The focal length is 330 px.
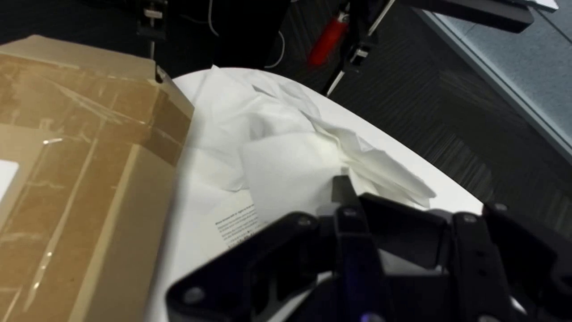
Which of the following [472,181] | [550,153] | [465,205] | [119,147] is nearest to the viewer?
[119,147]

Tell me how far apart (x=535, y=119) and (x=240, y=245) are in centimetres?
249.3

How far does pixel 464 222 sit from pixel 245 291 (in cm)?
7.8

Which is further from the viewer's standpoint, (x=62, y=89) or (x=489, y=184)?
(x=489, y=184)

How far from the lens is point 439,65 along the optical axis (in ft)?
6.378

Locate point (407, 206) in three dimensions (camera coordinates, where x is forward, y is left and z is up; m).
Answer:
(0.129, -0.047, -0.017)

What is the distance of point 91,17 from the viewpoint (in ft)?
3.857

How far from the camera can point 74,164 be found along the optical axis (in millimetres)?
206

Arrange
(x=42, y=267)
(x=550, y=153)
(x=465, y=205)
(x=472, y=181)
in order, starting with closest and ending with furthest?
(x=42, y=267), (x=465, y=205), (x=472, y=181), (x=550, y=153)

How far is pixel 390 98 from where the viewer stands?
1656mm

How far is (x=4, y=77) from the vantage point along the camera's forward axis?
0.220 meters

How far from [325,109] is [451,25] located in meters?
2.092

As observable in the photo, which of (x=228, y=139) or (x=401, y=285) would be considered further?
(x=228, y=139)

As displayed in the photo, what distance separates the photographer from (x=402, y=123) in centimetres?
161.1

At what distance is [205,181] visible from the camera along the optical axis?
300mm

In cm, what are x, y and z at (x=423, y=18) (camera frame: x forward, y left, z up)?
(210.7, -86.4, 92.4)

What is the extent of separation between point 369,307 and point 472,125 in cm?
201.4

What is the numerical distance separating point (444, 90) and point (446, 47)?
39.4cm

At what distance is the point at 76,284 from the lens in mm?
177

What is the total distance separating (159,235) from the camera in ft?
0.757

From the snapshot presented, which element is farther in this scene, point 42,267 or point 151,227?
point 151,227

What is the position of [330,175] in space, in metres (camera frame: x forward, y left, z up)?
(0.171, -0.022, -0.007)

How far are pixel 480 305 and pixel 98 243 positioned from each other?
7.60 inches
